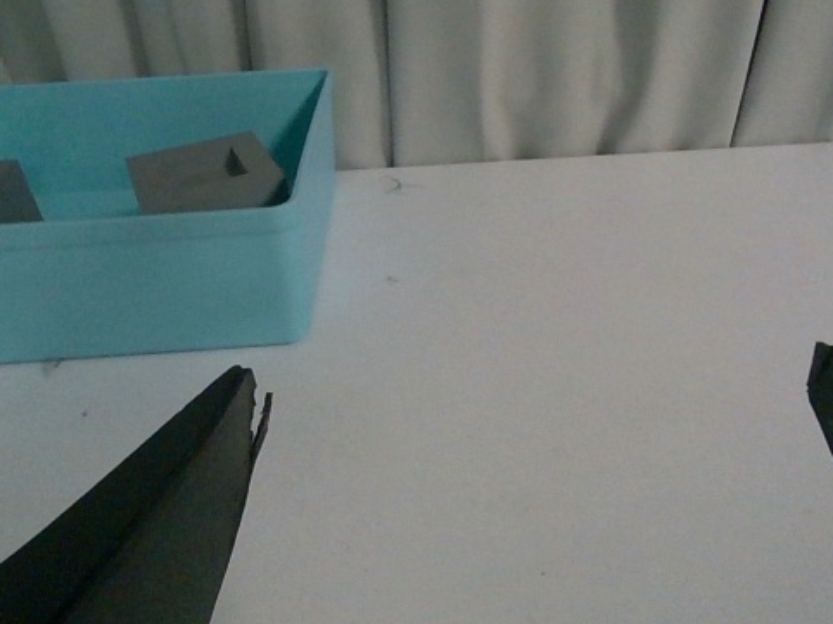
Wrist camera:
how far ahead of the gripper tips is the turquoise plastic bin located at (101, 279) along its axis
24.0cm
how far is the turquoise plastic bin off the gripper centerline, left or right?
20.6cm to the left
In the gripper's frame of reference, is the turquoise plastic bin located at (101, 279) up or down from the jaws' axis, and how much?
15.4cm down
